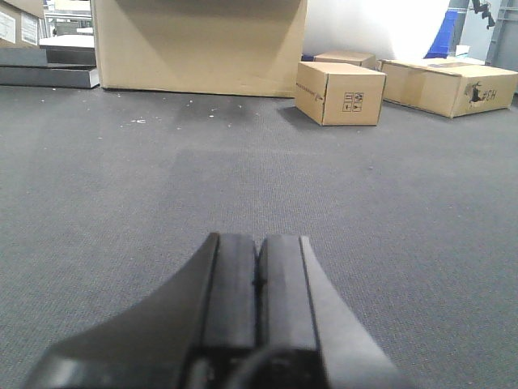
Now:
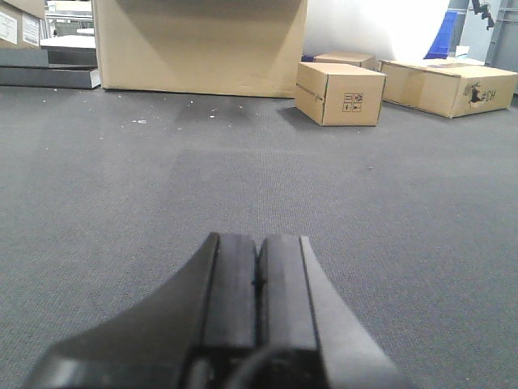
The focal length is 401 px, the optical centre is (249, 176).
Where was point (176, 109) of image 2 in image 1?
[175, 109]
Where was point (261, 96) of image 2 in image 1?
[260, 96]
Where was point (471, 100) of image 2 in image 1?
[471, 99]
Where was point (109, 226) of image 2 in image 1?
[107, 227]
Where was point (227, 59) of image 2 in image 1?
[227, 58]
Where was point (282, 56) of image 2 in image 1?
[281, 55]
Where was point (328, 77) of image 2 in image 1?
[328, 76]
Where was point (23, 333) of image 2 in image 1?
[20, 336]
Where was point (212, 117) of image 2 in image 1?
[211, 116]
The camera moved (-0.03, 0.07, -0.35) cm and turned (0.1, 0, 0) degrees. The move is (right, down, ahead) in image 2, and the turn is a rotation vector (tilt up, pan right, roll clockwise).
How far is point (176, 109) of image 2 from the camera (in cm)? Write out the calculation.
Same point in image 1: (175, 109)
Lens distortion: small
Corrected for the turn = (175, 109) rotated by (-0.1, 0, 0) degrees = (175, 110)
Shift in x = 175 − 176 = -1 px, too small to triangulate
Depth ≈ 77.6 cm
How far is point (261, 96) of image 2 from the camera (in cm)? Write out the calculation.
Same point in image 1: (260, 96)
Lens distortion: small
Corrected for the turn = (260, 96) rotated by (-0.1, 0, 0) degrees = (260, 97)
Shift in x = 260 − 261 = -1 px, too small to triangulate
Depth ≈ 92.1 cm
